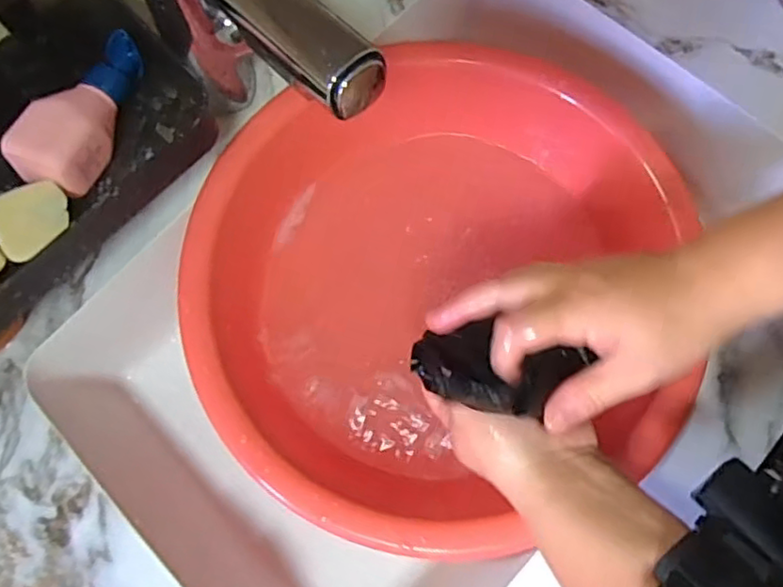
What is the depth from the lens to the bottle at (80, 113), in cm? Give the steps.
Edge pixels: (21, 179), (142, 57)
Actual span across the view ≈ 10.4 cm
Span in the image = √((142 - 21)² + (179 - 57)²) = 172 px
Focal length ≈ 610 px
Distance = focal length × actual span / span in the image = 610 × 10.4 / 172 = 36.9 cm
